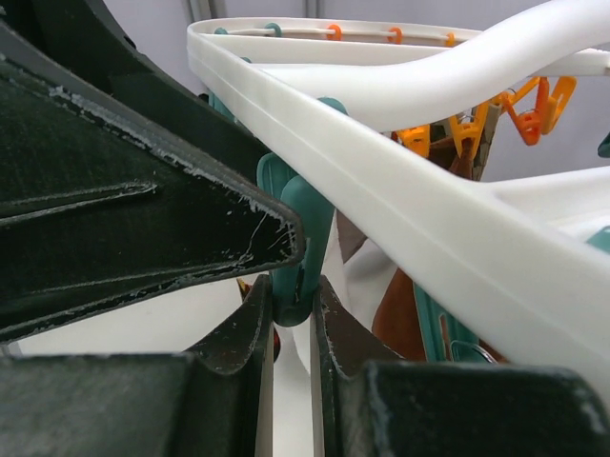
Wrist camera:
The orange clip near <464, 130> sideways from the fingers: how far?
12.8 centimeters right

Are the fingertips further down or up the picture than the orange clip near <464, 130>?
down

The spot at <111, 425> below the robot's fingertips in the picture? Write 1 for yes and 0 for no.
1

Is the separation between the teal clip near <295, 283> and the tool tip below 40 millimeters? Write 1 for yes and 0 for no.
1

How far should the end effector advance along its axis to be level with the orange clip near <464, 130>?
about 16.5 centimeters

